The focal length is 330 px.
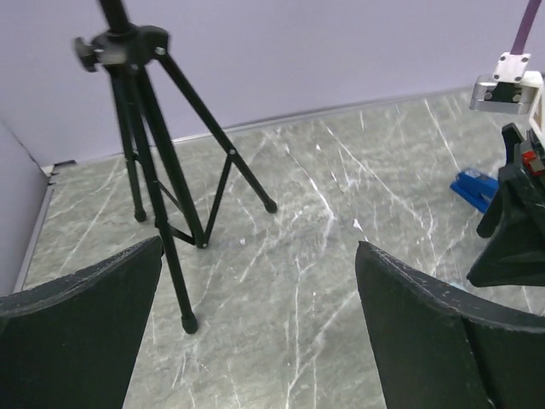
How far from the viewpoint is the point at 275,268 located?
472 mm

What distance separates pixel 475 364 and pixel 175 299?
434 mm

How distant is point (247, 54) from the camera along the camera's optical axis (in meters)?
0.618

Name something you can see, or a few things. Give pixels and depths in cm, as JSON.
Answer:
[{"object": "dark blue stapler", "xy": [474, 188], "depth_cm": 51.1}]

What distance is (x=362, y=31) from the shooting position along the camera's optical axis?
0.627 m

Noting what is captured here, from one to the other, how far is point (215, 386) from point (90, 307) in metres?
0.334

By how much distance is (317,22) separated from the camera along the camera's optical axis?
23.61 inches

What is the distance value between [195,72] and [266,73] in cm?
13.7

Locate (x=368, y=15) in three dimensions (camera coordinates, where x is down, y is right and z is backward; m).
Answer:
(-0.351, 0.178, -0.608)

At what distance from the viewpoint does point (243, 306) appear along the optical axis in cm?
43.8

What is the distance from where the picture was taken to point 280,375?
1.240ft

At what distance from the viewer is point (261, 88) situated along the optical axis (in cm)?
67.2

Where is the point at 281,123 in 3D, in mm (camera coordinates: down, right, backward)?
(-177, 21, -706)

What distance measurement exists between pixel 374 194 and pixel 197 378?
0.377m

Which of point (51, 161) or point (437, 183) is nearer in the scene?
point (437, 183)

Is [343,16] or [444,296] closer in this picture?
[444,296]

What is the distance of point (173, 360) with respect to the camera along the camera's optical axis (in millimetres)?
397

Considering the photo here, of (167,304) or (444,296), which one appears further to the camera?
(167,304)
